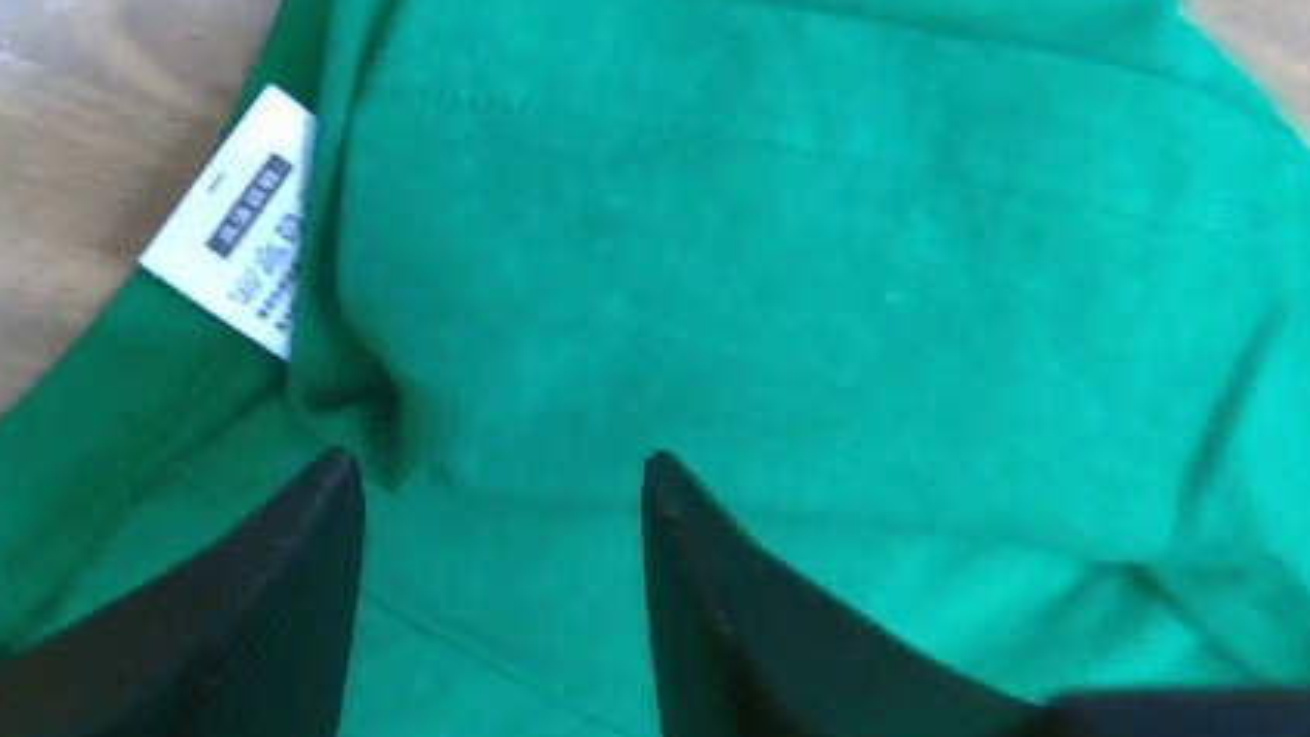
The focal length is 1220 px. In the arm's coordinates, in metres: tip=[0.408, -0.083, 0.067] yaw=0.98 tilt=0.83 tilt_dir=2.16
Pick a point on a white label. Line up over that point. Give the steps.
White label: pixel (224, 249)
Going straight down, the gripper lands at: (422, 430)
Gap right in the image ≈ -0.027 m
Gap up in the image ≈ 0.028 m
Image right, in the arm's axes = (cos(yaw), sin(yaw)) = (cos(0.98), sin(0.98)) = (0.557, 0.830)
Image up, in the arm's axes = (-sin(yaw), cos(yaw)) = (-0.830, 0.557)
Move = gap right · image right + gap up · image up = -0.027 · (0.557, 0.830) + 0.028 · (-0.830, 0.557) = (-0.038, -0.007) m
Target = tip + move = (0.408, -0.083) + (-0.038, -0.007) = (0.370, -0.090) m
Distance to move = √((-0.038)² + (-0.007)²) = 0.039 m
Lined up already (within 0.02 m)? 0.039 ≥ 0.02, so no
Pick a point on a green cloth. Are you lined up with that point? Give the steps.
Green cloth: pixel (775, 134)
Going straight down, the gripper lands at: (422, 430)
Gap right in the image ≈ 0.056 m
Gap up in the image ≈ 0.044 m
Image right, in the arm's axes = (cos(yaw), sin(yaw)) = (cos(0.98), sin(0.98)) = (0.557, 0.830)
Image up, in the arm's axes = (-sin(yaw), cos(yaw)) = (-0.830, 0.557)
Move = gap right · image right + gap up · image up = 0.056 · (0.557, 0.830) + 0.044 · (-0.830, 0.557) = (-0.005, 0.071) m
Target = tip + move = (0.408, -0.083) + (-0.005, 0.071) = (0.403, -0.012) m
Distance to move = √((-0.005)² + 0.071²) = 0.071 m
Lined up (within 0.02 m)? 0.071 ≥ 0.02, so no
